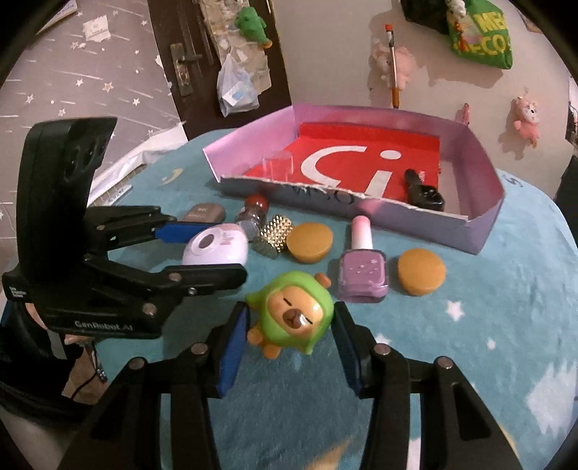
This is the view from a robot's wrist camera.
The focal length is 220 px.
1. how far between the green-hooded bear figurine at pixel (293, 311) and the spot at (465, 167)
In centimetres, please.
31.1 centimetres.
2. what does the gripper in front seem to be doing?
picking up a small toy figurine
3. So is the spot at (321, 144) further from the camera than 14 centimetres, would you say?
Yes.
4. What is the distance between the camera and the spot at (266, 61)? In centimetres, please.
84.4 centimetres.
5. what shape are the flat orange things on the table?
round, like discs
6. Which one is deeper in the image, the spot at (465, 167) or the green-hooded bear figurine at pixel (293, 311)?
The spot at (465, 167).
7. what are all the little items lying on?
a blue-green table with white stars
